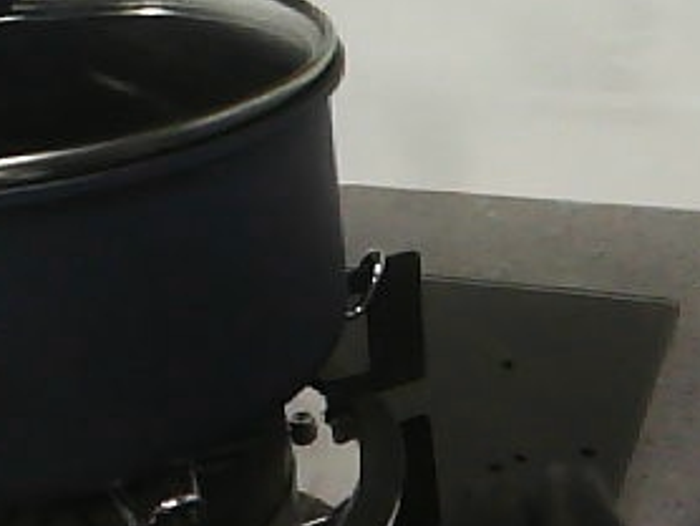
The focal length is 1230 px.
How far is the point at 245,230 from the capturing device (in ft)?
0.991

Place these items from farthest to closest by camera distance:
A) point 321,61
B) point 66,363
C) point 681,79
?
point 681,79
point 321,61
point 66,363

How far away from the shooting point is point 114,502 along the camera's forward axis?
1.048 ft

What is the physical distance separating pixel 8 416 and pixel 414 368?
0.172 metres

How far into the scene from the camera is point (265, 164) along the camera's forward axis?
0.301 metres

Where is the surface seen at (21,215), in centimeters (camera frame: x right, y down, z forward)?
(-6.7, -1.0, 27.1)

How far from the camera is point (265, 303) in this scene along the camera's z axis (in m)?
0.315

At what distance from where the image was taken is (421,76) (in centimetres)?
59.3

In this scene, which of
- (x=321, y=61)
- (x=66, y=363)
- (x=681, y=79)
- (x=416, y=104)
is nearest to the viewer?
(x=66, y=363)

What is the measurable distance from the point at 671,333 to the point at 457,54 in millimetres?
185

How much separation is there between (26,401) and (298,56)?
0.106 metres

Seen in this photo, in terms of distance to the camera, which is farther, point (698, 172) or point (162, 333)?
point (698, 172)

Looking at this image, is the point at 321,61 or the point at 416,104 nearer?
the point at 321,61

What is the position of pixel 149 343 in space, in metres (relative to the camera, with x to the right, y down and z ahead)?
(-0.045, 0.018, 0.295)

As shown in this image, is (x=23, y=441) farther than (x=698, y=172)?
No

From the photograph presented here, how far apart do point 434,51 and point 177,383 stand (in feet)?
1.052

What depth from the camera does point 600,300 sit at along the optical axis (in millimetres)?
493

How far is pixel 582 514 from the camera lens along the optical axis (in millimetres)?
101

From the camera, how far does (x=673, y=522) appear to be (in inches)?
14.78

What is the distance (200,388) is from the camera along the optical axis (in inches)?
12.10

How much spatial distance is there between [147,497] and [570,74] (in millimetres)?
329

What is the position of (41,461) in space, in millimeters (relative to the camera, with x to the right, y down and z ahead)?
(-69, 45, 299)

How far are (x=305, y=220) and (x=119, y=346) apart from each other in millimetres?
59
